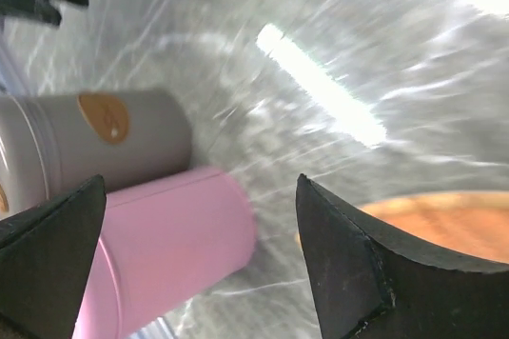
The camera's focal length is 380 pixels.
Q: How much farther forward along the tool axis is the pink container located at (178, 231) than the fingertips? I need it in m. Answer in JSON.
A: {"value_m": 0.043}
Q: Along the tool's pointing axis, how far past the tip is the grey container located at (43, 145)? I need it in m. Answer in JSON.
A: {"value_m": 0.088}
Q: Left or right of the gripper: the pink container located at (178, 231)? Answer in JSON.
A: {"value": "left"}
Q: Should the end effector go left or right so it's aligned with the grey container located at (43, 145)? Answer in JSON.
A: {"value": "left"}
